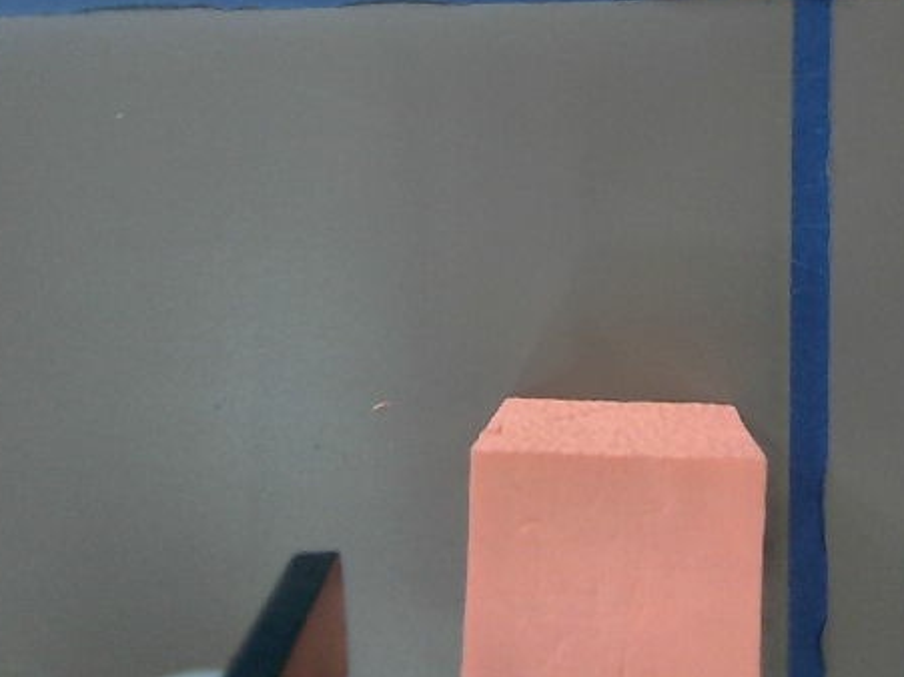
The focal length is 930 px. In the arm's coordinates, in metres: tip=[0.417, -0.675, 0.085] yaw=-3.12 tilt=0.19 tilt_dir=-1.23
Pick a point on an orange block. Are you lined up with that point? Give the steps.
Orange block: pixel (616, 525)
Where the gripper would land: (620, 534)
Gap right in the image ≈ -0.001 m
Gap up in the image ≈ 0.002 m
Image right, in the arm's axes = (cos(yaw), sin(yaw)) = (cos(-3.12), sin(-3.12)) = (-1.000, -0.022)
Image up, in the arm's axes = (-sin(yaw), cos(yaw)) = (0.022, -1.000)
Move = gap right · image right + gap up · image up = -0.001 · (-1.000, -0.022) + 0.002 · (0.022, -1.000) = (0.001, -0.002) m
Goal = tip + move = (0.417, -0.675) + (0.001, -0.002) = (0.418, -0.677) m
Distance to move = √(0.001² + (-0.002)²) = 0.002 m
Lined up (within 0.02 m)? 0.002 < 0.02, so yes
